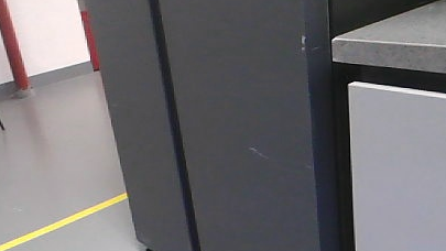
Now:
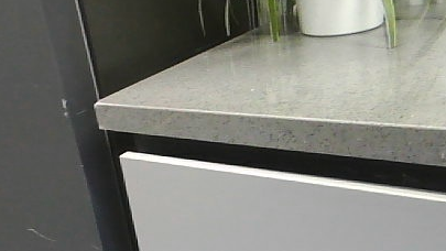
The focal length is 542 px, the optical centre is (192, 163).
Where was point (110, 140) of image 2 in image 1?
[338, 73]
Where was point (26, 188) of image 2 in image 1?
[254, 113]
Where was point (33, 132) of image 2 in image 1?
[270, 64]
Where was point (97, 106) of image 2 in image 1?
[334, 41]
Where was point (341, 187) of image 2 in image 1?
out of view
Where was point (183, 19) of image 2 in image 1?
out of view
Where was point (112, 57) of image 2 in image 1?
[346, 3]
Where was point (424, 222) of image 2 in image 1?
out of view
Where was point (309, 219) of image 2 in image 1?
out of view
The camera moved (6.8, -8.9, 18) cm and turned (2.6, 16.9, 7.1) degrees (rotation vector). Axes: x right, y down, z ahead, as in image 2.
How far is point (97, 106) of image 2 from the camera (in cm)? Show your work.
In image 1: (334, 41)
Lens distortion: small
With the camera's turn undone = (334, 41) rotated by (-2.6, -16.9, -7.1) degrees = (157, 64)
Parallax in x = 157 - 97 = 60 px
Pixels from centre = 157 - 192 = -35 px
Depth = (focal length * move right - pixels from centre * move ahead) / parallax = (542 * 6.8 - (-35) * 18) / 60 = (3685.6 - (-630)) / 60 = 4315.6 / 60 = 71.9 cm
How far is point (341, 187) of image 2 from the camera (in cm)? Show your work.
In image 1: out of view, so can't triangulate
Estimated depth ~ 56.1 cm
